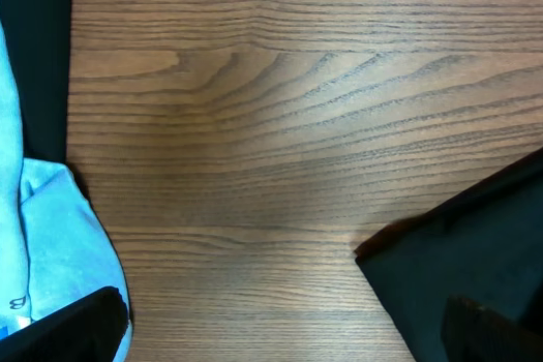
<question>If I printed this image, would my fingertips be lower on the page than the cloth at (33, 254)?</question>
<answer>Yes.</answer>
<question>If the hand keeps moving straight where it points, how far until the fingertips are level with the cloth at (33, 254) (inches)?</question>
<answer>Approximately 4.6 in.</answer>
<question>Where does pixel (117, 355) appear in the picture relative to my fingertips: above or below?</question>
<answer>Pixel (117, 355) appears below the fingertips in the picture.</answer>
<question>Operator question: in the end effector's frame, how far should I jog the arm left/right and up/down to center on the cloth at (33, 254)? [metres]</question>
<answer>Move 0.175 m to the left and 0.073 m down.</answer>
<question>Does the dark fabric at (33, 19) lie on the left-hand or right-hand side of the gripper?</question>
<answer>Left, judging by the image.</answer>
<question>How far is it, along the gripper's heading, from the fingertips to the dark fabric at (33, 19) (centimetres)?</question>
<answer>15.3 cm ahead.</answer>
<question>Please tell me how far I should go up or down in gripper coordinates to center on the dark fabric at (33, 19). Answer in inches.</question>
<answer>Move the gripper 2.9 in up.</answer>
